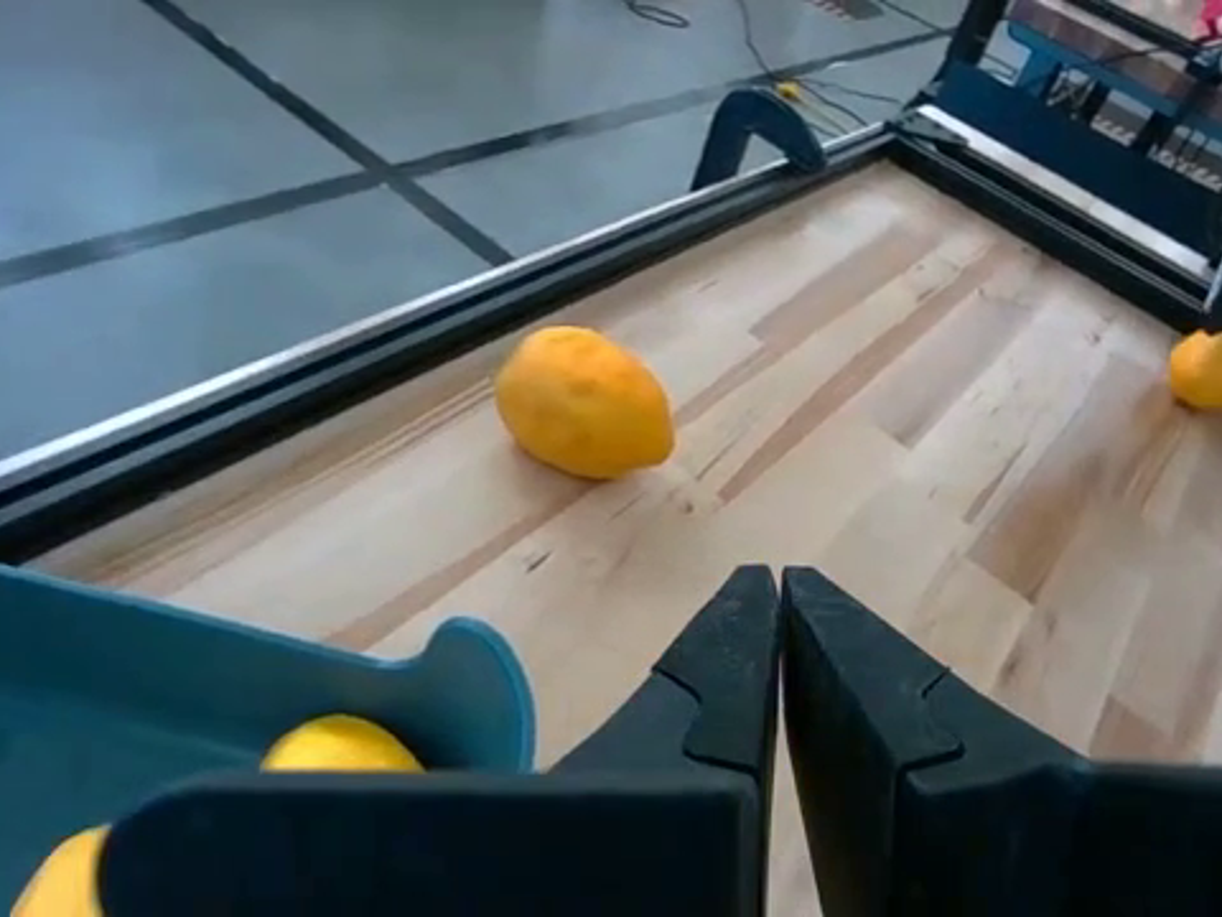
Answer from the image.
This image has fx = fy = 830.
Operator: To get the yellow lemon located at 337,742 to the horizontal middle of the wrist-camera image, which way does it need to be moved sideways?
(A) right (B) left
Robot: (A)
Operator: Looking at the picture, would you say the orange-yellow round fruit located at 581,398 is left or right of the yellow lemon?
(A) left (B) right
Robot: (B)
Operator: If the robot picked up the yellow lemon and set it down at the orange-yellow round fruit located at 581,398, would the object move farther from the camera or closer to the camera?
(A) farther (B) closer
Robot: (A)
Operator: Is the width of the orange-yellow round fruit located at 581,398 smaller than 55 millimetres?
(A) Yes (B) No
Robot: (B)
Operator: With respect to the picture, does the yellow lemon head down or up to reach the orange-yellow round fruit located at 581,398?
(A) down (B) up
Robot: (B)
